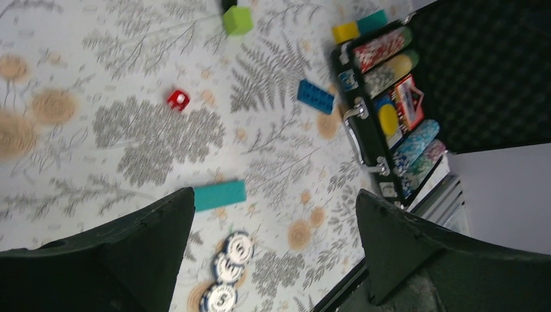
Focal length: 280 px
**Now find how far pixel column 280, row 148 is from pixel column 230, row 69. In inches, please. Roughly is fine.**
~5 in.

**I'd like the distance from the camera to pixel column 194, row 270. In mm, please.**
~302 mm.

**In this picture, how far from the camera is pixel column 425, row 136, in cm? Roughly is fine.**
~52 cm.

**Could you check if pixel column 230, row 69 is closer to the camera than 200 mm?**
No.

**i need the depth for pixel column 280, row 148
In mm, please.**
~379 mm.

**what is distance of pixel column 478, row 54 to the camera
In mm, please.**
~490 mm.

